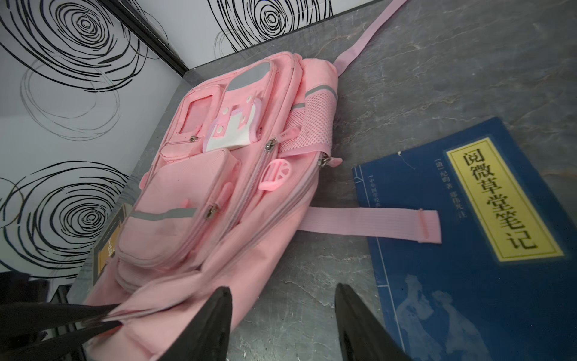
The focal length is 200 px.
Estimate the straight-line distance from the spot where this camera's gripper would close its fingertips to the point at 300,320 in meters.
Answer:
0.15

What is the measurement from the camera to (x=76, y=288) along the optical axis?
1.688 ft

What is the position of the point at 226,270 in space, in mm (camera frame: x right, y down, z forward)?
(-49, 75, 178)

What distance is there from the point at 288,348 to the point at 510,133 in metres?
0.28

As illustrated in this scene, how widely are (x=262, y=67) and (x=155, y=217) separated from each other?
23.4cm

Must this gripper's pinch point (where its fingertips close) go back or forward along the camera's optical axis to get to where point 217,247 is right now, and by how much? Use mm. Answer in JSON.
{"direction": "forward", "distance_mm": 88}

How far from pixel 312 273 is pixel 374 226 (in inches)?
3.26

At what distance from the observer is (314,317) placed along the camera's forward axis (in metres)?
0.21

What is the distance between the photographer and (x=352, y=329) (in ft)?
0.24

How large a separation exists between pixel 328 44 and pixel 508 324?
0.39 metres

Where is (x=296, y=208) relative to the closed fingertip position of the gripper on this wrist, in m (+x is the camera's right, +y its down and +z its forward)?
(0.015, -0.025, 0.100)

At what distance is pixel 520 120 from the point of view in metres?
0.18

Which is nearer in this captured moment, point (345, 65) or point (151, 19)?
point (345, 65)

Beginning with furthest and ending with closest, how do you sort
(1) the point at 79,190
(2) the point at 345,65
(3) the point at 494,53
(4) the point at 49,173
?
(1) the point at 79,190
(4) the point at 49,173
(2) the point at 345,65
(3) the point at 494,53

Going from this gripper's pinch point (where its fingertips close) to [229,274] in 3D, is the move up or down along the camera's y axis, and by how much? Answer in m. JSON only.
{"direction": "down", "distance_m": 0.028}

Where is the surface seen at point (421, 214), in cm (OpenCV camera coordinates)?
(12.7, 3.0, 18.3)

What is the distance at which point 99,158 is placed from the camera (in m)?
0.60

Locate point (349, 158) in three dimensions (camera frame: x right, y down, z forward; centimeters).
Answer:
(8.5, -2.4, 25.3)

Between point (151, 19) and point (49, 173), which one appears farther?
point (151, 19)

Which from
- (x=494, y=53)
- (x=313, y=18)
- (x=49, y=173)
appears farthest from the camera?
(x=49, y=173)

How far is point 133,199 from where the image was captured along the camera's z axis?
53.7 centimetres

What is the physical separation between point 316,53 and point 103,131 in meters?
0.65

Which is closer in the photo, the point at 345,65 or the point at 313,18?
the point at 345,65

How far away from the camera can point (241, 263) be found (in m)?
0.18

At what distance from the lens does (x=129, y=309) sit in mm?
177

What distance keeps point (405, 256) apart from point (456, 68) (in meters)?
0.21

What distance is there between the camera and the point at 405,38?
0.28 m
